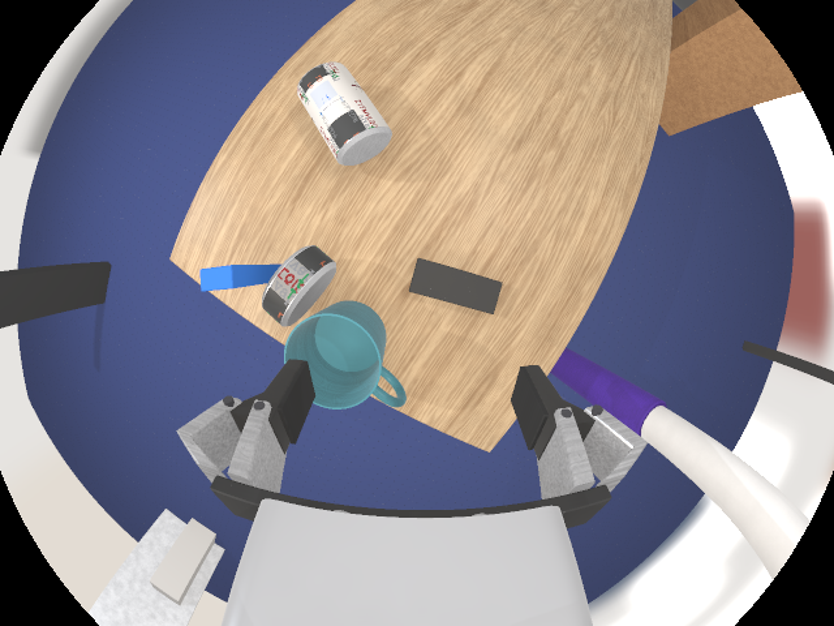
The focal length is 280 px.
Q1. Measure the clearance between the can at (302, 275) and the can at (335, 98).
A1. 9.3 cm

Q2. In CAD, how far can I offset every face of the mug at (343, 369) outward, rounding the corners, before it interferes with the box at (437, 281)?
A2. 4.5 cm

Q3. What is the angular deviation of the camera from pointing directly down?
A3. 10°

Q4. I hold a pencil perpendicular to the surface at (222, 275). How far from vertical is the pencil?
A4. 0°

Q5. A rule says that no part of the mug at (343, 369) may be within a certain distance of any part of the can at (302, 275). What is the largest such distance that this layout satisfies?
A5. 1.3 cm

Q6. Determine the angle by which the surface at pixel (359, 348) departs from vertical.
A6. 90°

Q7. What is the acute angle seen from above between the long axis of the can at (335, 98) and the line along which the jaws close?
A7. 59°

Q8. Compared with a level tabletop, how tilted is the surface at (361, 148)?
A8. 90°

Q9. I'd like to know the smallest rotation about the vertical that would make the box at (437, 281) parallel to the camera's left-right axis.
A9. 15°

